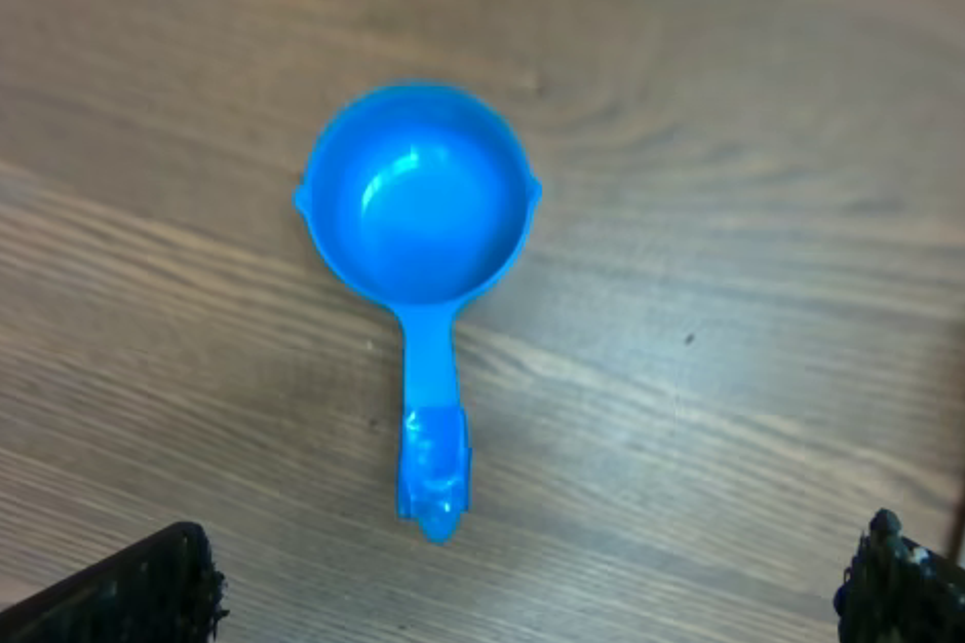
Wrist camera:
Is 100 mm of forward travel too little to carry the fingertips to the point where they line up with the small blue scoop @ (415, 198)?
Yes

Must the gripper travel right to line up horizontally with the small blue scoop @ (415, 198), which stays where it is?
No

